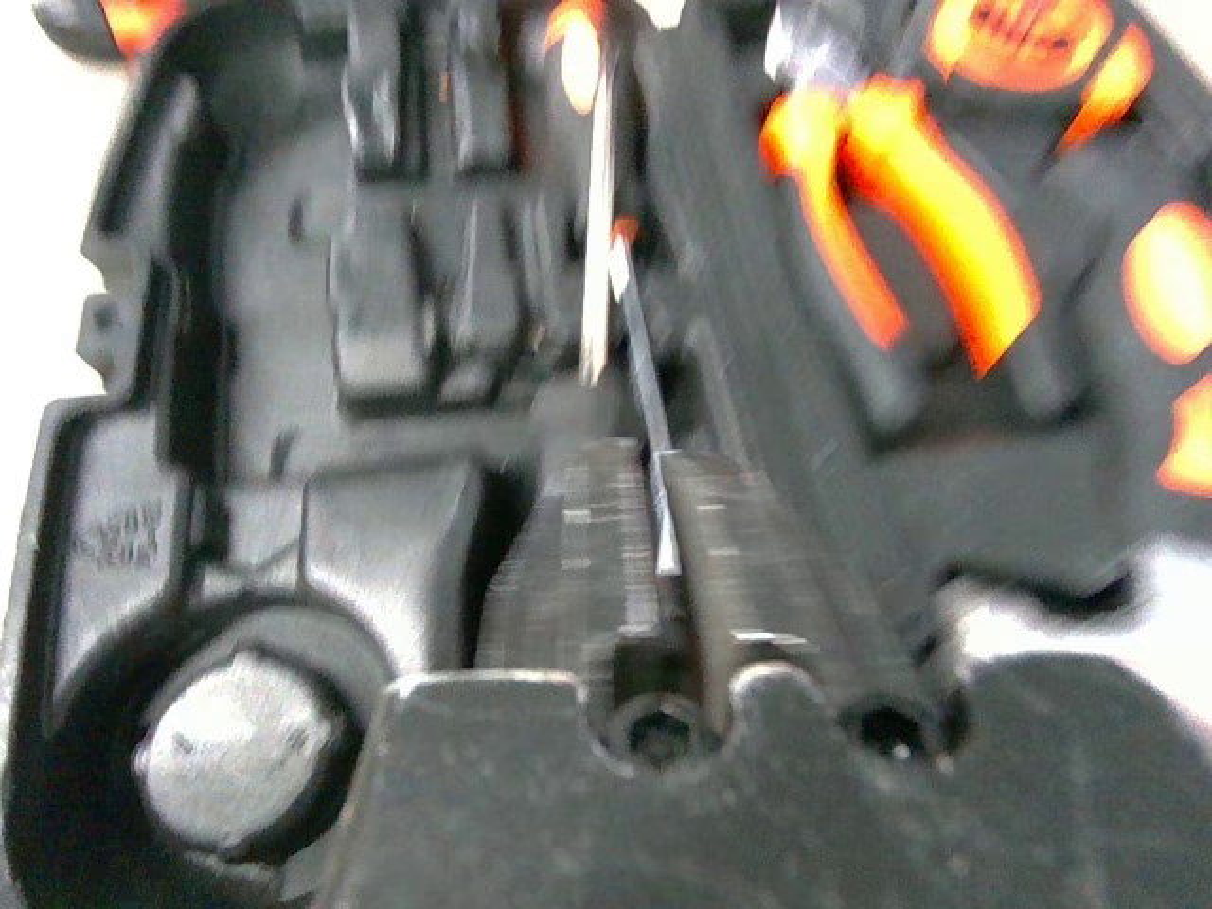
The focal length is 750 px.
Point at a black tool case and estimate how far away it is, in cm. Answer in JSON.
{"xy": [351, 648], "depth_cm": 10.2}
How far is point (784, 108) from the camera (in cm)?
18.8
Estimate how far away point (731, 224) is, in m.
0.167
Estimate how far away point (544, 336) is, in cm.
15.8
